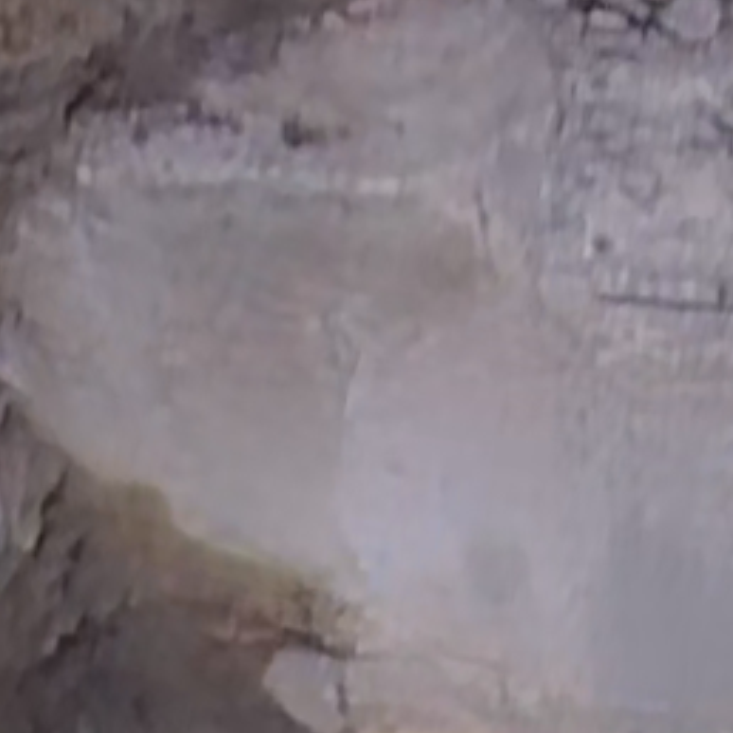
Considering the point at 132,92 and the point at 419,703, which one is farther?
the point at 419,703

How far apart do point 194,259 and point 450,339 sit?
11.3 cm

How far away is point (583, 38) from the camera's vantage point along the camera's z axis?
76.4 centimetres

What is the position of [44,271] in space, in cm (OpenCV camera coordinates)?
(-13.7, -4.0, 72.8)

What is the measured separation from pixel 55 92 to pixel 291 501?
0.214m

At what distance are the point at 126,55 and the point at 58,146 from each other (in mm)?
48

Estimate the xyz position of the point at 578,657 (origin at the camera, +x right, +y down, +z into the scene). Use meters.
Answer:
(0.104, 0.143, 0.816)

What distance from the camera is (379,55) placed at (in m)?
0.716

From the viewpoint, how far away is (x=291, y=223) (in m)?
0.695

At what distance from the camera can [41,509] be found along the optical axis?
2.605 ft

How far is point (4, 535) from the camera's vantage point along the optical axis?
29.50 inches

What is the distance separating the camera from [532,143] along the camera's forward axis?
2.395 feet

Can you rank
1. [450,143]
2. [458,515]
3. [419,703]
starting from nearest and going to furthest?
[450,143], [458,515], [419,703]

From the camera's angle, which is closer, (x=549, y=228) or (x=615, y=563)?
(x=549, y=228)

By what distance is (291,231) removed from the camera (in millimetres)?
698

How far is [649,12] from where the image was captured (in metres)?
0.759

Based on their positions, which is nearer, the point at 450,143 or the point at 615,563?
the point at 450,143

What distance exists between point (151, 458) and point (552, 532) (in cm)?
18.9

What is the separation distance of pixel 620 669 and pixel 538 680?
42 mm

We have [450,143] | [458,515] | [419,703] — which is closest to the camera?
[450,143]

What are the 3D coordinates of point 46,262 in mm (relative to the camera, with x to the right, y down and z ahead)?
(-135, -43, 725)

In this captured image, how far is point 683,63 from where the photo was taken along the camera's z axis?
0.756m

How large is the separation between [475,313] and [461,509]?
0.109m
